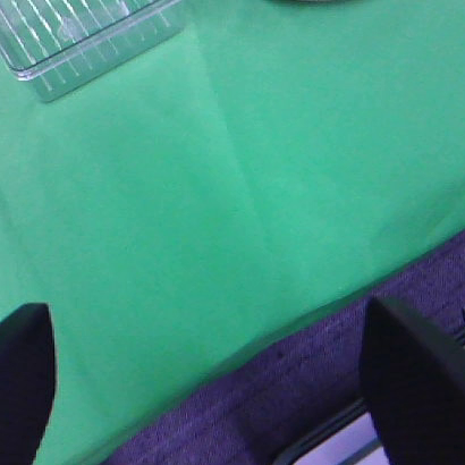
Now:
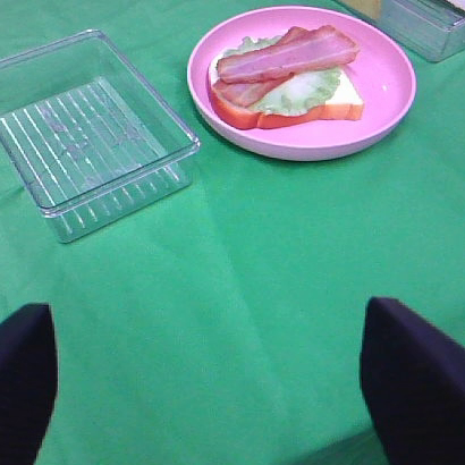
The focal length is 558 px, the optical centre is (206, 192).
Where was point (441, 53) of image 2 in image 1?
out of view
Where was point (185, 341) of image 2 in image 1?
[180, 212]
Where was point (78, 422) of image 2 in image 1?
[77, 291]
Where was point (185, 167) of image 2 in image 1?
[177, 9]
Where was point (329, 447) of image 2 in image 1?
[318, 311]
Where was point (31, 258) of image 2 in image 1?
[10, 118]
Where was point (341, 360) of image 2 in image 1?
[336, 230]
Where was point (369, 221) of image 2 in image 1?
[379, 77]
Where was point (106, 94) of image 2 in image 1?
out of view
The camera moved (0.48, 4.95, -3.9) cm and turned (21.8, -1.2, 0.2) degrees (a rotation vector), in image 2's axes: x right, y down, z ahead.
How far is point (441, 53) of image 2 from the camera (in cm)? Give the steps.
In image 1: out of view, so can't triangulate
Estimated depth ≈ 57.2 cm
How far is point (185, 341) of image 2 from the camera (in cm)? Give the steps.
In image 1: (180, 212)
Lens distortion: small
With the camera's turn undone = (180, 212) rotated by (-21.8, 1.2, -0.2) degrees = (190, 439)
Parallax in y = 439 − 341 = 98 px
Pixels from centre = 439 − 192 = 247 px
Depth = (focal length × move down − pixels from centre × move ahead) / parallax = (558 × 4.95 − 247 × (-3.9)) / 98 = (2762.1 − (-963.3)) / 98 = 3725.4 / 98 = 38.0 cm
